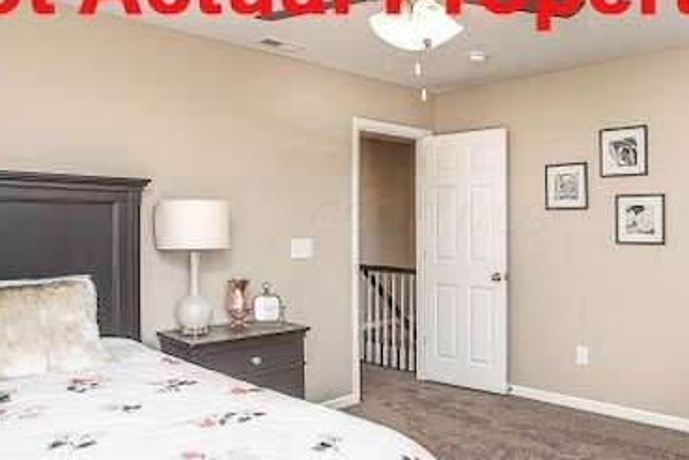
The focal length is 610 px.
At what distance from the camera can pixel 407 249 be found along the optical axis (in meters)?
7.03

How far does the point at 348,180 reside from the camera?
4469 millimetres

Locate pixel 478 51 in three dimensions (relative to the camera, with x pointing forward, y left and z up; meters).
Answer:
(3.84, -0.88, 1.15)

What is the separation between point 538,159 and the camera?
14.4ft

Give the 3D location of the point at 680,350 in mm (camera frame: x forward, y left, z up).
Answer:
(3656, -2140, -770)

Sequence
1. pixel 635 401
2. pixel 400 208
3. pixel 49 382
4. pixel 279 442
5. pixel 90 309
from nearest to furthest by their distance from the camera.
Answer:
pixel 279 442, pixel 49 382, pixel 90 309, pixel 635 401, pixel 400 208

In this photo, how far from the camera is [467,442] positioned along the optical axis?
359 centimetres

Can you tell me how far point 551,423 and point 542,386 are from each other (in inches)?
22.3

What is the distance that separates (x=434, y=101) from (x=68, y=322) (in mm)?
3424

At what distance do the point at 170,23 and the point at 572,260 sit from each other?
3009 millimetres

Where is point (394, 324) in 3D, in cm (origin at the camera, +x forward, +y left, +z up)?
(581, -50, -89)

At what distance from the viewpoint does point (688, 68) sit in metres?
3.58

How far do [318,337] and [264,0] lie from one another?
226 cm

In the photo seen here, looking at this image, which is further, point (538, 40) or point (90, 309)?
point (538, 40)

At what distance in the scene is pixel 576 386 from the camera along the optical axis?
419 centimetres

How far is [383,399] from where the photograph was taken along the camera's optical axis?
180 inches

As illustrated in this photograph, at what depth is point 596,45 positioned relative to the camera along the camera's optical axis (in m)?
3.64

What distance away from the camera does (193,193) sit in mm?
3699

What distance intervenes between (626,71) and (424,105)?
1700 millimetres

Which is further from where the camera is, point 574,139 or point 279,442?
point 574,139

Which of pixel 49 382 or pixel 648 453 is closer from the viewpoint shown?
pixel 49 382

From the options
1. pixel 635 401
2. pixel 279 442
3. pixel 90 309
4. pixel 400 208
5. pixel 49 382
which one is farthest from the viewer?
pixel 400 208

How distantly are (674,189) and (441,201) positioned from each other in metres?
1.84
